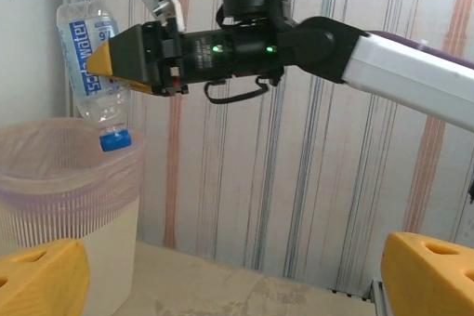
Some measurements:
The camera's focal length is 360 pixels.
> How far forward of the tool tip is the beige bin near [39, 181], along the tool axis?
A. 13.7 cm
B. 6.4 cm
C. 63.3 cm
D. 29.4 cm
D
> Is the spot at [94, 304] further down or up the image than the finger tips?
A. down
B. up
A
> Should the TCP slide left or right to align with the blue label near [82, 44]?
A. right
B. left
B
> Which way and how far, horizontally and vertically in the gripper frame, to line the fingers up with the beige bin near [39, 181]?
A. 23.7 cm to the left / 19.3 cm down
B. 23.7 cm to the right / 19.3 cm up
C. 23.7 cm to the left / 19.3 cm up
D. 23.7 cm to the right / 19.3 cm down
A
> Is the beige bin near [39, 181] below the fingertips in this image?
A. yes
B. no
B
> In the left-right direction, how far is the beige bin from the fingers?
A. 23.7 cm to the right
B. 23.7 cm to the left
B
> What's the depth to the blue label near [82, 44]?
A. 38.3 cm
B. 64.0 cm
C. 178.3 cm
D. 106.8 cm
A
